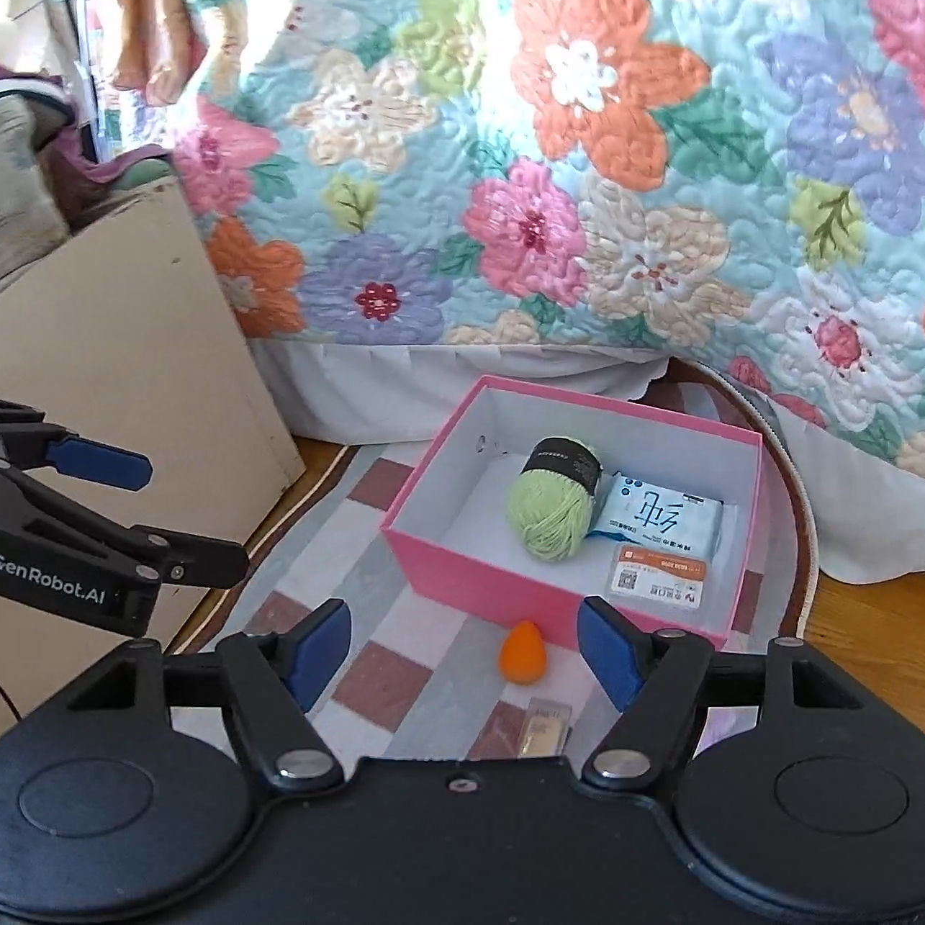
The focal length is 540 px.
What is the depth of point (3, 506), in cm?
10.9
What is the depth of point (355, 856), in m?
0.043
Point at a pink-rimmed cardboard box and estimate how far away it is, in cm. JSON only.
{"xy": [483, 432], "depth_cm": 56.0}
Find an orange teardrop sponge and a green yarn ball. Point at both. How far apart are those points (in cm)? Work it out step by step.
Orange teardrop sponge: at (523, 650), depth ≈ 41.1 cm
Green yarn ball: at (547, 507), depth ≈ 46.3 cm
Offset in the image plane ≈ 11.5 cm
Depth offset = 46.3 - 41.1 = 5.2 cm
Distance = √(offset in the image plane² + depth offset²) = √(11.5² + 5.2²) = 12.6 cm
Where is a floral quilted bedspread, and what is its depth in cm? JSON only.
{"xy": [795, 192], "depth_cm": 25.9}
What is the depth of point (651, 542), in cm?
47.1
